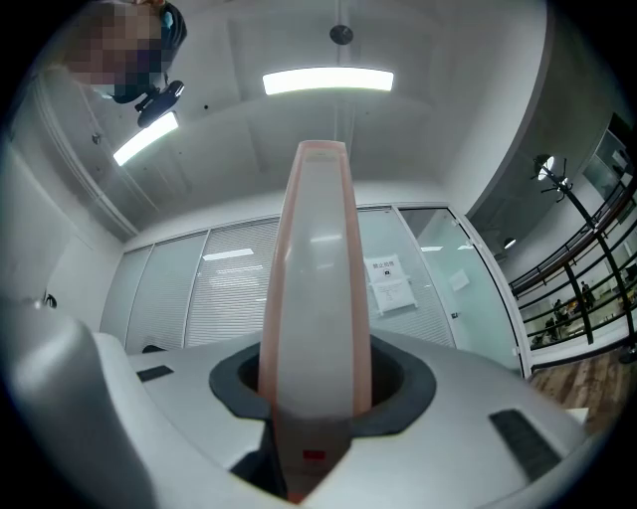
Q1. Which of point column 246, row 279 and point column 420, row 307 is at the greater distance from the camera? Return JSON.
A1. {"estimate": "point column 246, row 279"}

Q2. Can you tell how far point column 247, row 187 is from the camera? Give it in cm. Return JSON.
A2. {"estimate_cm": 193}

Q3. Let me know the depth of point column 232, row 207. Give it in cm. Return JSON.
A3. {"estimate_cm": 171}

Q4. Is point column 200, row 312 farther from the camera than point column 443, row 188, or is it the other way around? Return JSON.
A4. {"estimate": "point column 443, row 188"}

